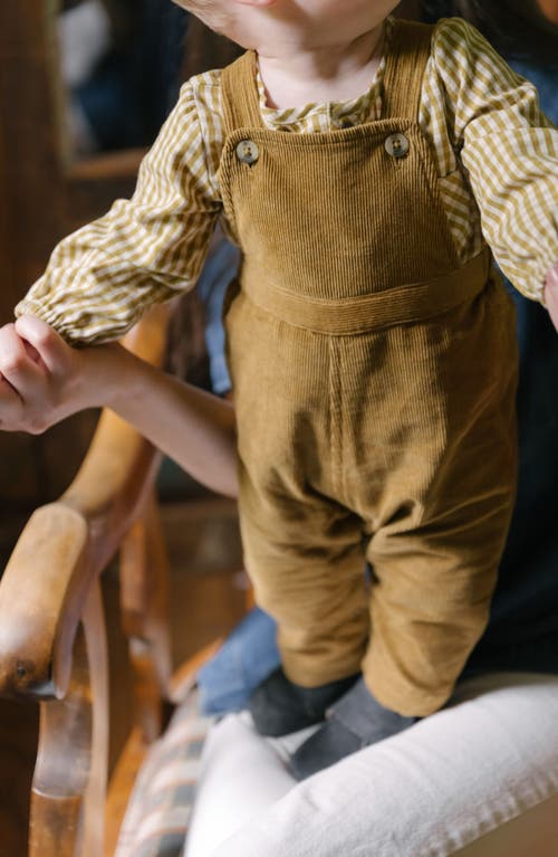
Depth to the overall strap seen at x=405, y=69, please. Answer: About 105.5 centimetres.
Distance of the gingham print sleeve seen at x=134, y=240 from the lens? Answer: About 111.1 centimetres.
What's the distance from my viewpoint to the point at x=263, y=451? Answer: About 118.1 centimetres.
